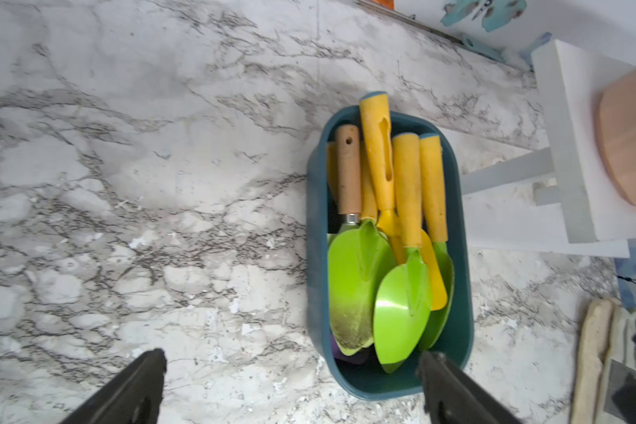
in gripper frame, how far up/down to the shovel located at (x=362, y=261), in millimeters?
57 mm down
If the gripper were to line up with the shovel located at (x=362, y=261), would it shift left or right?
right
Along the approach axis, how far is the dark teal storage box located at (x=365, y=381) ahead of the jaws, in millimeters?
88 mm
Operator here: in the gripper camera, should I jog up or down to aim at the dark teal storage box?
down
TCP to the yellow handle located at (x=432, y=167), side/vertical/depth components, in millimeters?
138 mm right, 4 mm up and 193 mm forward
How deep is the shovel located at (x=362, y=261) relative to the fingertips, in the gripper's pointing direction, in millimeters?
134 mm
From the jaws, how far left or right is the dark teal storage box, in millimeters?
65 mm right
